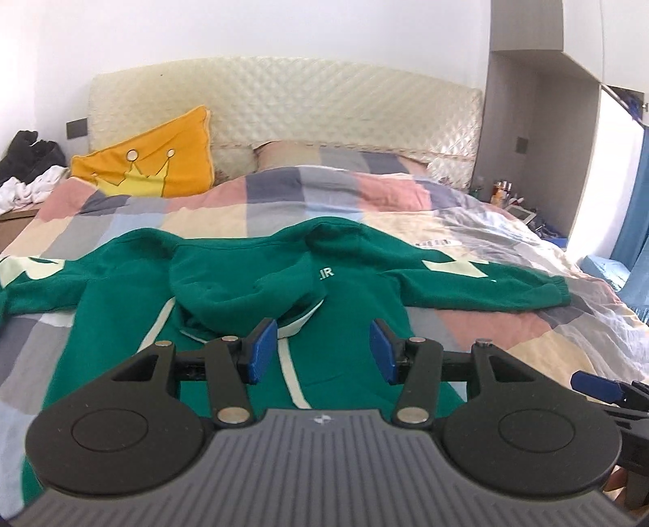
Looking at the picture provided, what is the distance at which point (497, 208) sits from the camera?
1079mm

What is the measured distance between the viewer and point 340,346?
39.4 cm

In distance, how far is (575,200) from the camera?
1.12 metres

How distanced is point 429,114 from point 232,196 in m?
0.91

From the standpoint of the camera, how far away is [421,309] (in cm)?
53.6

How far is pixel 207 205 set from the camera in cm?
83.7

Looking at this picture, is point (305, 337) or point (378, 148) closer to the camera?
point (305, 337)

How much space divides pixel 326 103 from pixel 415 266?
0.81 metres

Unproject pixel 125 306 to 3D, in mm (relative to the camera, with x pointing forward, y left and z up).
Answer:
(415, 321, -84)

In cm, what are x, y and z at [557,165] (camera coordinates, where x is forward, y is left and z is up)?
(121.0, -120.3, 46.0)

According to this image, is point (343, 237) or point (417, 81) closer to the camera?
point (343, 237)

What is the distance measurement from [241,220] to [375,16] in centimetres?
107.9

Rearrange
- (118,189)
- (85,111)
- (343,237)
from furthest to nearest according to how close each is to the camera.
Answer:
1. (85,111)
2. (118,189)
3. (343,237)

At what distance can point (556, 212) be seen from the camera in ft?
4.12

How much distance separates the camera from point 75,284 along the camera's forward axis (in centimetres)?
39.4

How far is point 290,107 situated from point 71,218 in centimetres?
89.5

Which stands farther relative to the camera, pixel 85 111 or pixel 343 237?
pixel 85 111

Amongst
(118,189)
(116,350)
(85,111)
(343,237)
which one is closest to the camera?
(116,350)

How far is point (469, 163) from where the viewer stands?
1.34m

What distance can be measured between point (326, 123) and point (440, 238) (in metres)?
0.66

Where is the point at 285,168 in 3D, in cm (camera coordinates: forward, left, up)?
(93.3, 12.4, 26.7)

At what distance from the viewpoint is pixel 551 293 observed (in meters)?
0.55

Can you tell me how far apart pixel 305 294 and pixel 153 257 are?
13.27 inches
